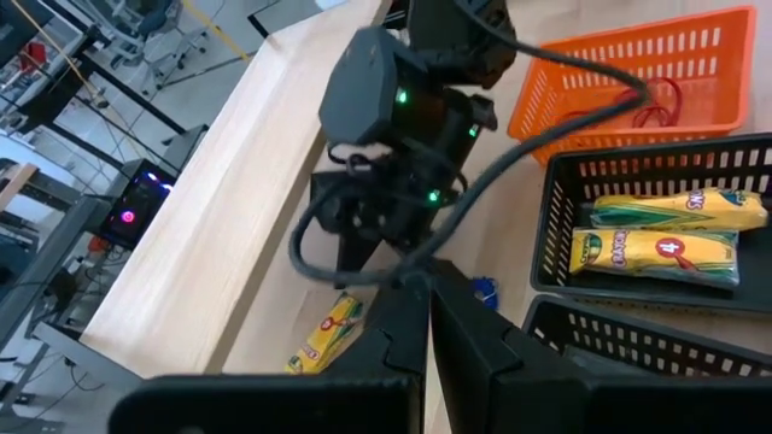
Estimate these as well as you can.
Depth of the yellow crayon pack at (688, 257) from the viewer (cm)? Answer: 23.9 centimeters
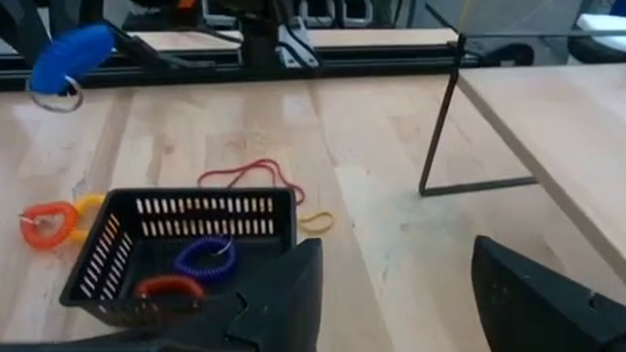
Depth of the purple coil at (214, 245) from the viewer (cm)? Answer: 38.0 centimeters
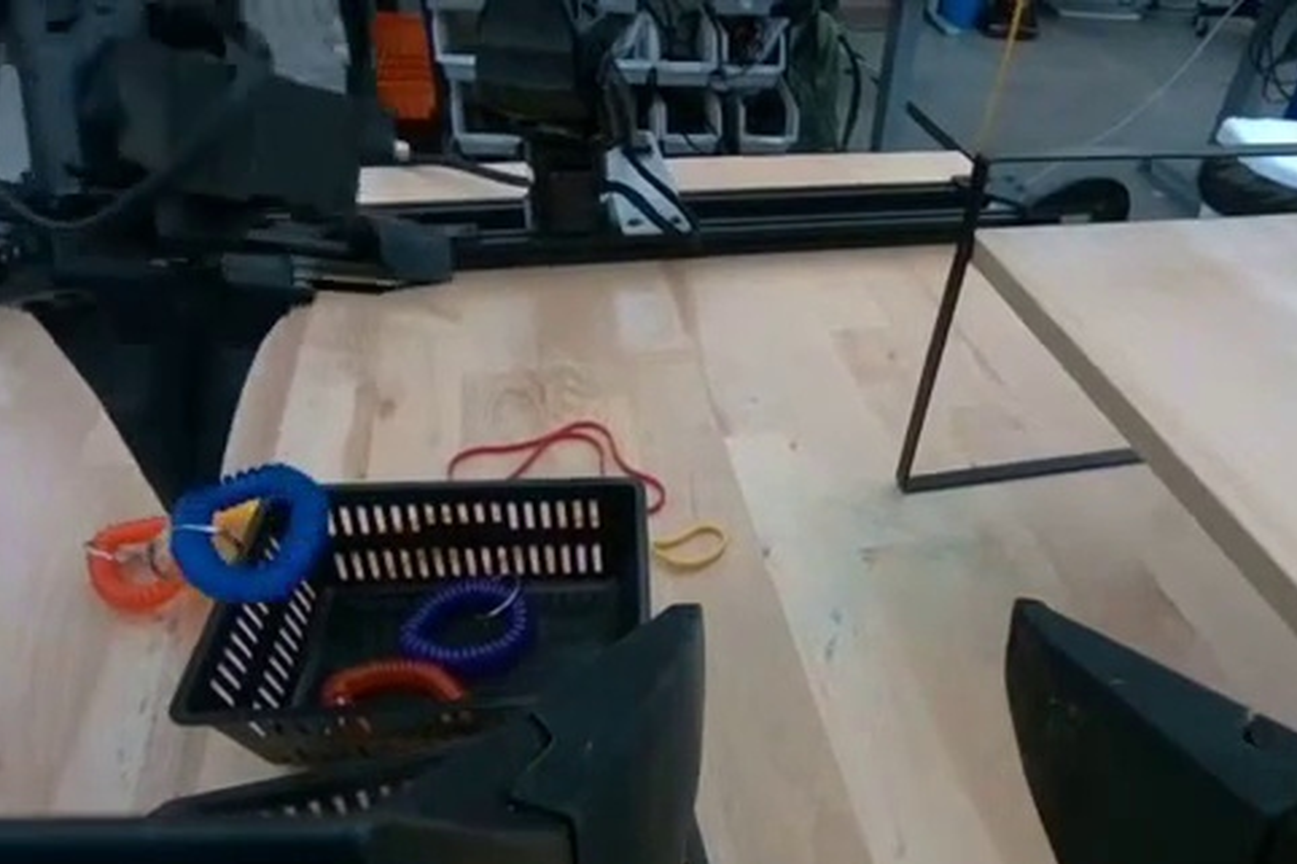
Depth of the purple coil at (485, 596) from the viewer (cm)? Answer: 37.8 centimeters
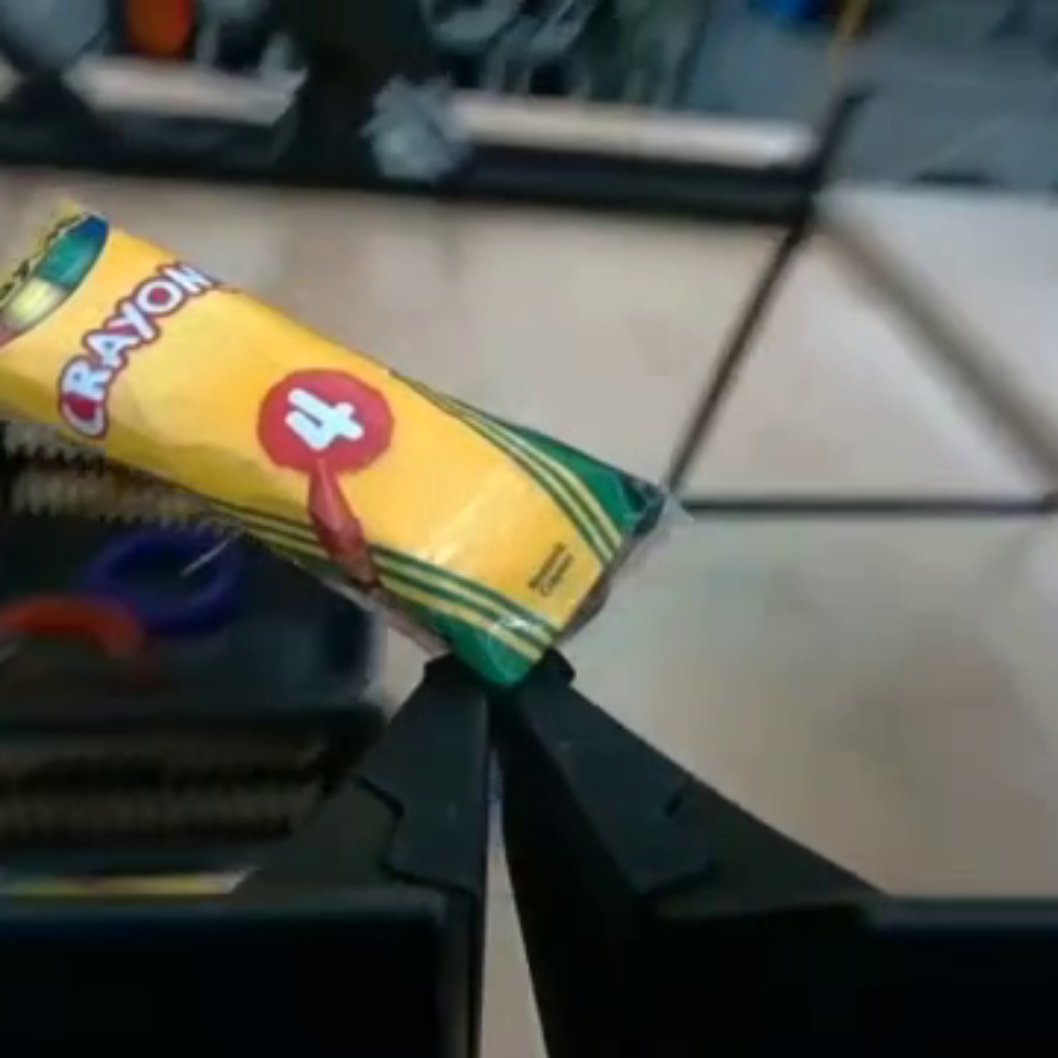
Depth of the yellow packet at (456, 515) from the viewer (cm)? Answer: 10.1 centimeters
